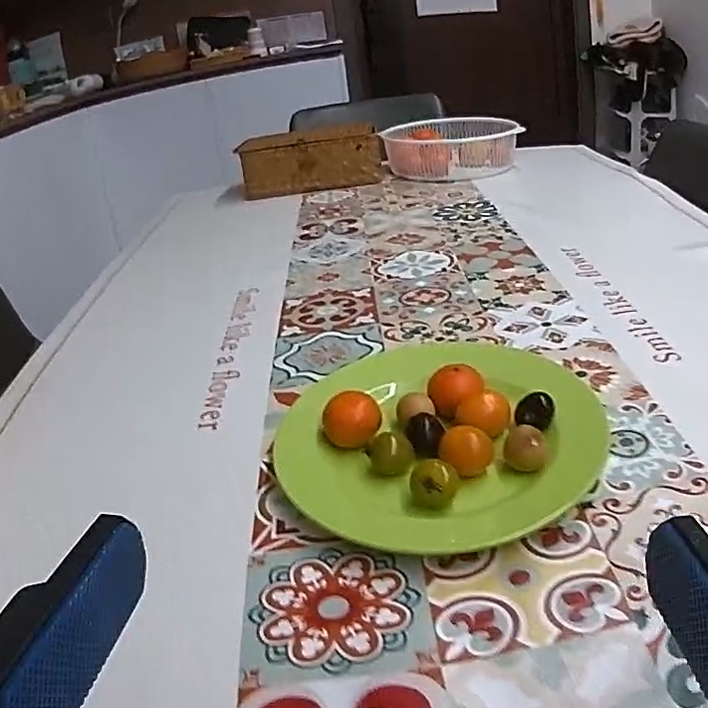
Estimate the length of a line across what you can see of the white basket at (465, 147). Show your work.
Real size ≈ 23.2 cm
Opposite edges: (385, 149), (514, 149)
Size in the image = 514 - 385 = 129 px
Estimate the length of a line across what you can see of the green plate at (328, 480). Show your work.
Real size ≈ 21.6 cm
Opposite edges: (275, 471), (608, 425)
Size in the image = sqrt((608 - 275)^2 + (471 - 425)^2) = 336 px
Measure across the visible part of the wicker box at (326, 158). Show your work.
Real size ≈ 25.3 cm
Opposite edges: (242, 169), (381, 152)
Size in the image = sqrt((381 - 242)^2 + (169 - 152)^2) = 140 px
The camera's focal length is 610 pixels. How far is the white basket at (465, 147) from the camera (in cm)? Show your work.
Depth = focal length * real size / size in the image = 610 * 23.2 / 129 = 109.7 cm
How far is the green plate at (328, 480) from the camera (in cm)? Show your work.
Depth = focal length * real size / size in the image = 610 * 21.6 / 336 = 39.2 cm
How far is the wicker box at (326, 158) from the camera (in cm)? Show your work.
Depth = focal length * real size / size in the image = 610 * 25.3 / 140 = 110.2 cm
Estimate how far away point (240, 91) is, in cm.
185.4
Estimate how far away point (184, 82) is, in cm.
181.4
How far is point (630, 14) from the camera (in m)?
2.073
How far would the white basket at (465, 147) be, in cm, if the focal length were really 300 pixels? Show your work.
Depth = focal length * real size / size in the image = 300 * 23.2 / 129 = 54.0 cm
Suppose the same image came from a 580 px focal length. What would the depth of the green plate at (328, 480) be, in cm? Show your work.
Depth = focal length * real size / size in the image = 580 * 21.6 / 336 = 37.3 cm
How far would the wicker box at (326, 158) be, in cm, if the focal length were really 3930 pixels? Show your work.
Depth = focal length * real size / size in the image = 3930 * 25.3 / 140 = 710.2 cm
